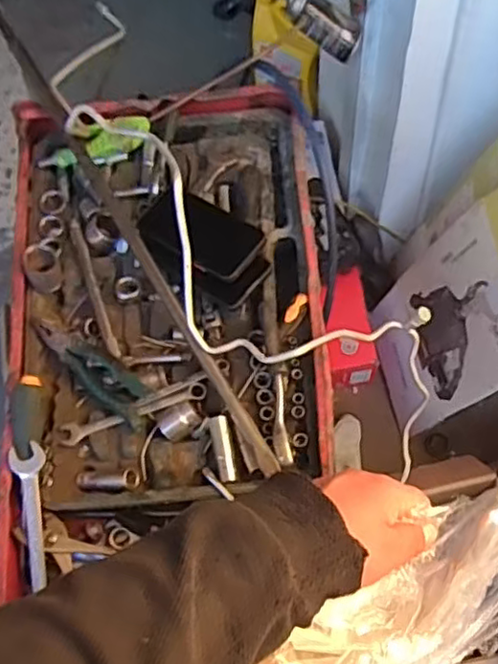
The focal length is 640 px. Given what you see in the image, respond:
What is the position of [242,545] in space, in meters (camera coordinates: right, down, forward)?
(-0.004, 0.124, 0.354)

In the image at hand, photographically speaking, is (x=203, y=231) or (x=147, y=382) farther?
(x=203, y=231)

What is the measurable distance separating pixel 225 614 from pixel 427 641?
0.550ft

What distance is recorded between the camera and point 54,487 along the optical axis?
75.8 centimetres

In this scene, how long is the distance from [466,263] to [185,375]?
28.27 inches

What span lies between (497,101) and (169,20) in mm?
1199

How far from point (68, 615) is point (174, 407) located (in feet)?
1.542

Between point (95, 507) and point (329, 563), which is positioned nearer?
point (329, 563)

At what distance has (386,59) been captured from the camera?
1.374 meters

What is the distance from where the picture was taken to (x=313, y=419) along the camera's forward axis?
2.438 ft

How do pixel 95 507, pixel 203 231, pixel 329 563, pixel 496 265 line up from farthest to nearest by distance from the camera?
pixel 496 265
pixel 203 231
pixel 95 507
pixel 329 563

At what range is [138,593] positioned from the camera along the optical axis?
1.062 ft

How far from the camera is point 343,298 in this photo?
1.605 meters

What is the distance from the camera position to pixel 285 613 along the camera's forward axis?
1.143 ft

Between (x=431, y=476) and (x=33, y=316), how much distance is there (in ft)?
2.823

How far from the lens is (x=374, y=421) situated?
1559 mm

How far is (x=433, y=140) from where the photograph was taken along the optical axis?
146.0 cm

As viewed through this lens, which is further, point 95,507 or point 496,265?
point 496,265

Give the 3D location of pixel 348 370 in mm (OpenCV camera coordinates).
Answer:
(239, 105, 1556)

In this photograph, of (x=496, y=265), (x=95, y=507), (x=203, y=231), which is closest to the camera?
(x=95, y=507)

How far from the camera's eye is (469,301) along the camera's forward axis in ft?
4.239

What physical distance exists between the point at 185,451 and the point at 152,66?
67.20 inches

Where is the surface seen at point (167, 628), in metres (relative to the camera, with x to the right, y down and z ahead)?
(-0.044, 0.155, 0.314)
